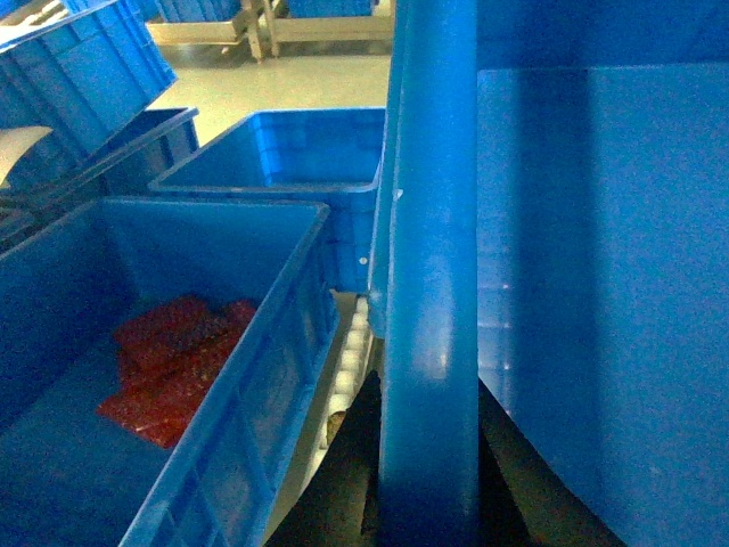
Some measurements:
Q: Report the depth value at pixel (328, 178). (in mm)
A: 934 mm
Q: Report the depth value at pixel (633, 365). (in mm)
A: 223 mm
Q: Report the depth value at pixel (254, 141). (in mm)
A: 880 mm
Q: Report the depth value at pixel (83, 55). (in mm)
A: 725 mm
